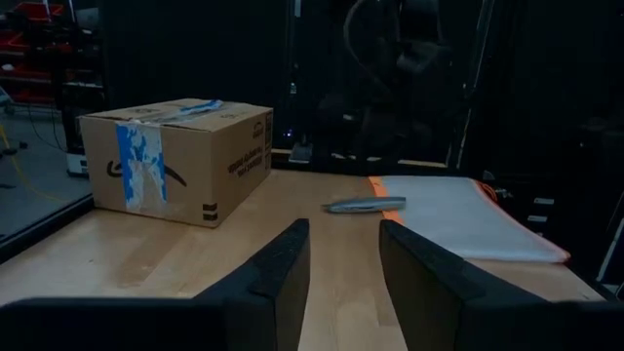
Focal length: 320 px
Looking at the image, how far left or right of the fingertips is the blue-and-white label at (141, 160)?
Left 25.9 centimeters
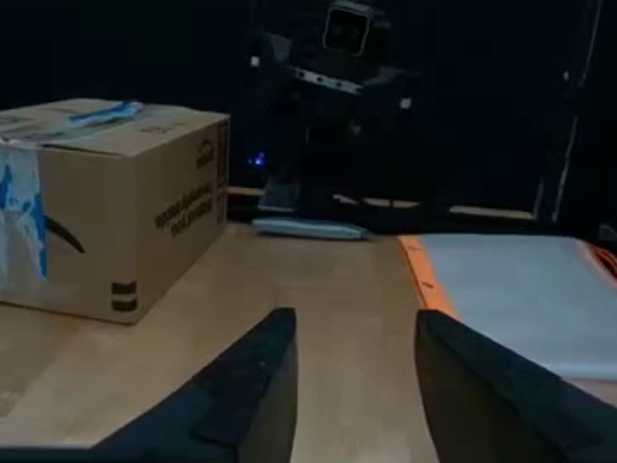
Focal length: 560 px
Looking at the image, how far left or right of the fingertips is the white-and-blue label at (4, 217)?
Left 25.9 centimeters
